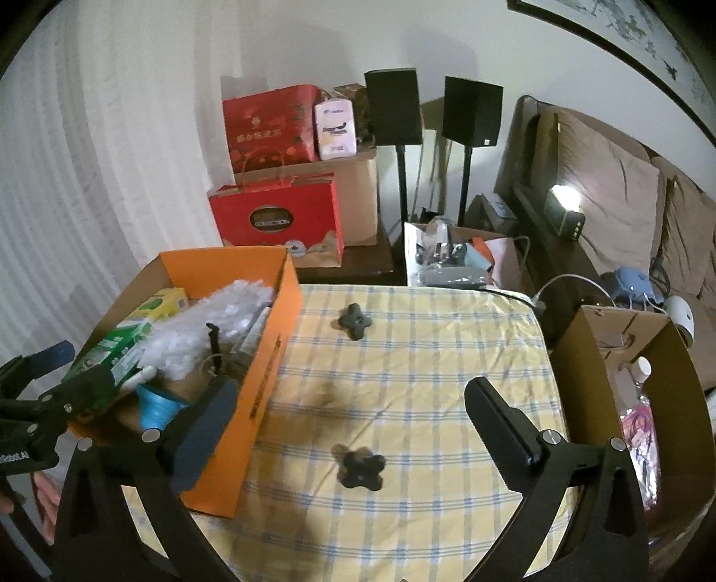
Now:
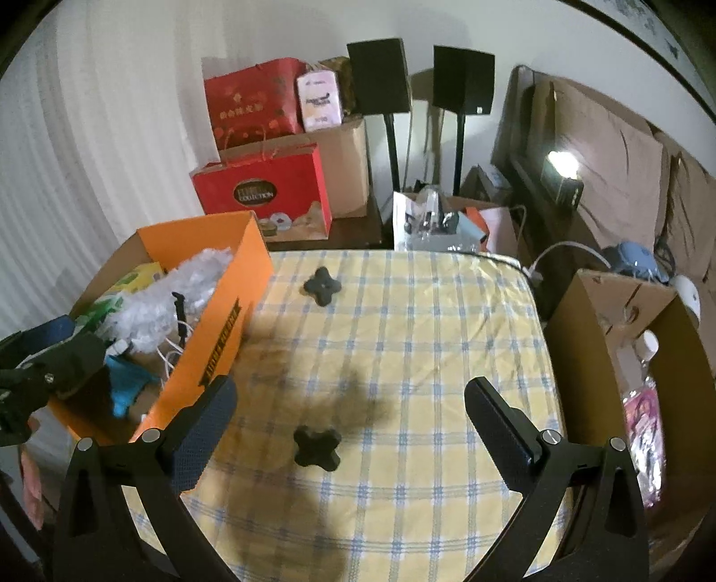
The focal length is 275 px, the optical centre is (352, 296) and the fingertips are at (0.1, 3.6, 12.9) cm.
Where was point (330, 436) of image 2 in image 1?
[377, 460]
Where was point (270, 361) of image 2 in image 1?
[308, 392]
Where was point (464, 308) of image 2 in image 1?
[482, 342]
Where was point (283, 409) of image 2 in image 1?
[326, 438]
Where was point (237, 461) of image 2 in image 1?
[282, 486]
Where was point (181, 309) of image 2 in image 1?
[215, 339]
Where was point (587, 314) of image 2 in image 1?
[589, 345]
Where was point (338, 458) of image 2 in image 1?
[381, 479]
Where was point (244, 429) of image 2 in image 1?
[288, 456]
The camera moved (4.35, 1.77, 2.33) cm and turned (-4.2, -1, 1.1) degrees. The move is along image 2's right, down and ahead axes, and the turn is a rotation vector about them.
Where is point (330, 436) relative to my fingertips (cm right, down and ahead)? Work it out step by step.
Same point in image 1: (377, 460)
Lens distortion: too large to triangulate
Depth ≈ 18.7 cm
Right of the camera ≈ -1.6 cm
Down from the camera ≈ 10.5 cm
From the fingertips = (right, down, depth) - fingertips = (-1.6, 10.5, 18.7) - (0.1, 3.6, 12.9) = (-1.7, 6.9, 5.8) cm
Would closing now pinch that exact spot? no
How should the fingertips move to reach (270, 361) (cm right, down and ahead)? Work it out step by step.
Same point in image 1: (308, 392)
Lens distortion: too large to triangulate
Depth ≈ 26.6 cm
Right of the camera ≈ -8.4 cm
Down from the camera ≈ 6.6 cm
From the fingertips = (right, down, depth) - fingertips = (-8.4, 6.6, 26.6) - (0.1, 3.6, 12.9) = (-8.5, 3.0, 13.7) cm
Would closing now pinch that exact spot? no
